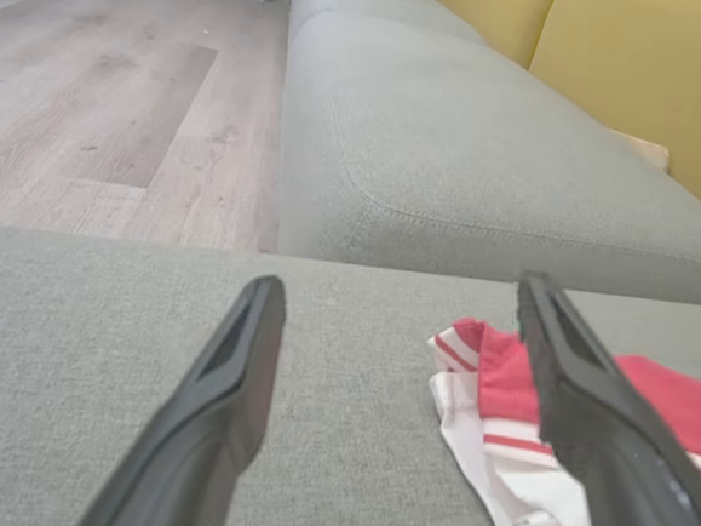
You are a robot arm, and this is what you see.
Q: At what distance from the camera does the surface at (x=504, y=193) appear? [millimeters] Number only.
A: 624
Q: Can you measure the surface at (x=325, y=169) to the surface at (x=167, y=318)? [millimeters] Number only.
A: 400
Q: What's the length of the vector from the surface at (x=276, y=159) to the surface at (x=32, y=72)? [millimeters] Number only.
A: 735
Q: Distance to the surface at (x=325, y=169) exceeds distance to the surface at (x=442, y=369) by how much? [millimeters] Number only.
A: 369
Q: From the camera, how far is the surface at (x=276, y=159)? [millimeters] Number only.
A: 1452
